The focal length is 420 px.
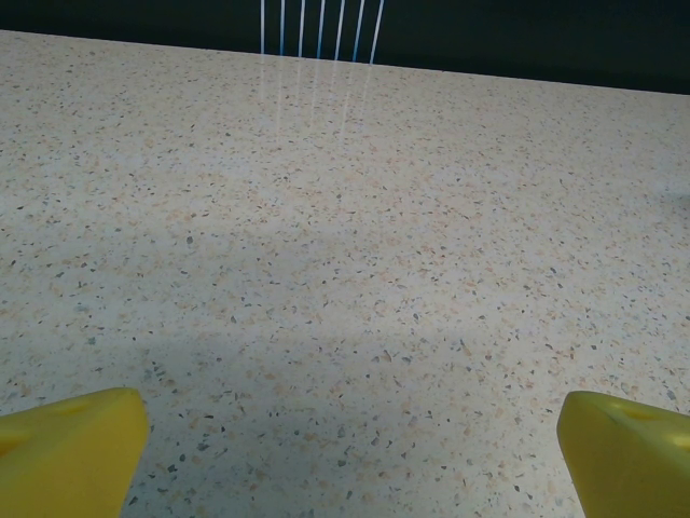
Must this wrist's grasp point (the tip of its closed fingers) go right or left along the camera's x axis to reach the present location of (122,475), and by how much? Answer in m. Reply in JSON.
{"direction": "left", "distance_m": 0.047}

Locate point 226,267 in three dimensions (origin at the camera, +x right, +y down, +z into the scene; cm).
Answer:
(-6.1, 0.4, 21.8)

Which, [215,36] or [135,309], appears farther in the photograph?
[215,36]

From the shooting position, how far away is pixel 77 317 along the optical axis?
0.186m

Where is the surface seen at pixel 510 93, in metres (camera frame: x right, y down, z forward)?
(0.165, -0.165, 0.416)

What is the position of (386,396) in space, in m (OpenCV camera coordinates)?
(0.018, 0.060, 0.182)

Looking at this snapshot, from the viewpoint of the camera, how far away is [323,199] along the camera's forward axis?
0.266 m

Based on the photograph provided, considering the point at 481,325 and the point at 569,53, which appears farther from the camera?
the point at 569,53

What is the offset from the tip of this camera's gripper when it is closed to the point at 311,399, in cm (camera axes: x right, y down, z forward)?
(-1.6, 2.5, 8.4)

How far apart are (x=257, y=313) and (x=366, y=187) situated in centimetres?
12.2

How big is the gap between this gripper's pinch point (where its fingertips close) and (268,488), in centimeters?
8.2

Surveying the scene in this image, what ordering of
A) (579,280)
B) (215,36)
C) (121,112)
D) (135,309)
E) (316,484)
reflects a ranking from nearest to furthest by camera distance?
(316,484) < (135,309) < (579,280) < (121,112) < (215,36)

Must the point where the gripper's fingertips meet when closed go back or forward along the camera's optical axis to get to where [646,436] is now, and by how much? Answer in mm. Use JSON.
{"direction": "back", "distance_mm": 25}

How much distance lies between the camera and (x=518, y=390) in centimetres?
19.4

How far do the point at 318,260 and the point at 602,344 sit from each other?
0.514 feet

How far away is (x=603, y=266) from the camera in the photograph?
0.260 m

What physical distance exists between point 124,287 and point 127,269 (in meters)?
0.012

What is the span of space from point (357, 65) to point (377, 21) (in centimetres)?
4.8

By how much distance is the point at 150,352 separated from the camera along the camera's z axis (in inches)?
7.11

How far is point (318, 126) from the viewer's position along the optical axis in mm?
322

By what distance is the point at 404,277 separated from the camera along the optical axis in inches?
9.07

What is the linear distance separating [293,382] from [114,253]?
0.380 feet

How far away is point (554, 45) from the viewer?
17.84 inches

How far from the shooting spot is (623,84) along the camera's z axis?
19.59 inches

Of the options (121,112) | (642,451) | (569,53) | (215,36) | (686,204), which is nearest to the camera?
(642,451)

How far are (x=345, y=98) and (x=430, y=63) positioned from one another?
147mm

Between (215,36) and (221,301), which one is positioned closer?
(221,301)
